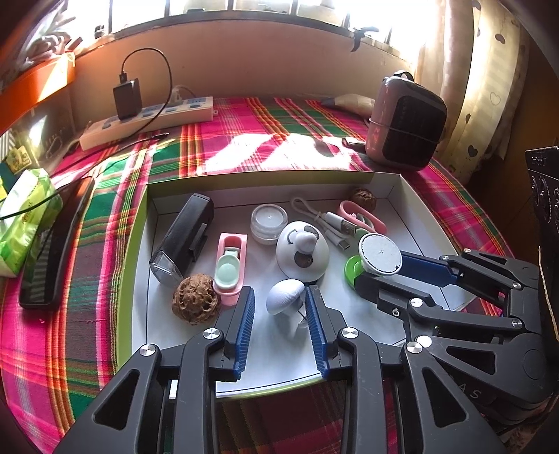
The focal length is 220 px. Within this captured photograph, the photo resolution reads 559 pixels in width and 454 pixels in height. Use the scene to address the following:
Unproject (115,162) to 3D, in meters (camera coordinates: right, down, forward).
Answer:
(-0.218, -0.099, 0.213)

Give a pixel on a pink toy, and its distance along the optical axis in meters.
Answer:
[229, 269], 0.121 meters

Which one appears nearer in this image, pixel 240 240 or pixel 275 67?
pixel 240 240

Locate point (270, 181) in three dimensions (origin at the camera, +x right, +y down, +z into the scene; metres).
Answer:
(-0.007, -0.045, 0.170)

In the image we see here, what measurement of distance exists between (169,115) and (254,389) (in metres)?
0.361

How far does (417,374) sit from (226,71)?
1.760 feet

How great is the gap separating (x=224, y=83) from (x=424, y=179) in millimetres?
446

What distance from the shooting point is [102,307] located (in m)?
0.111

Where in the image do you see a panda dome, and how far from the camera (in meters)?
(302, 251), 0.137 meters

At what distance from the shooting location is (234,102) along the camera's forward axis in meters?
0.370

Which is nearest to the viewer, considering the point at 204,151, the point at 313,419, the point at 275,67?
the point at 313,419

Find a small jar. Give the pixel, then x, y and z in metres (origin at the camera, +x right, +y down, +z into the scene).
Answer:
(269,220), at (-0.007, -0.012, 0.154)

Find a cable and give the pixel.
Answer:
(328,220)

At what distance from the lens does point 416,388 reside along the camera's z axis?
4.1 centimetres

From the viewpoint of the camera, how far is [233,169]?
0.710ft

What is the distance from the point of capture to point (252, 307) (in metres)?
0.111

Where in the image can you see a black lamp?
[185, 238]

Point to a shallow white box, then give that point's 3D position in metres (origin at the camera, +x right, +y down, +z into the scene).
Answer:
(395, 189), at (0.125, -0.052, 0.204)

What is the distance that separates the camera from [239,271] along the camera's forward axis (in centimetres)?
12.1

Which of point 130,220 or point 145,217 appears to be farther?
point 130,220

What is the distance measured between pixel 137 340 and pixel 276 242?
115 millimetres

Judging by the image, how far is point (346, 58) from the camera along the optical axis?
377mm

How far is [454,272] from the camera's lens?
0.363 feet
